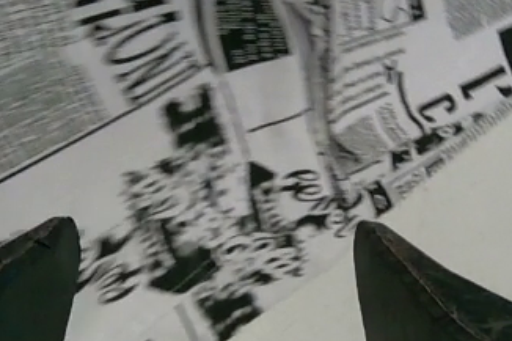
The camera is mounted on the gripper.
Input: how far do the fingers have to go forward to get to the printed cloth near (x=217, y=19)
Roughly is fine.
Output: Roughly 0.16 meters.
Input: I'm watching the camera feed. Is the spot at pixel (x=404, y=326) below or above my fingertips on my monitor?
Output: Below.
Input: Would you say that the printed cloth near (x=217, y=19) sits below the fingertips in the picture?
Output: No.
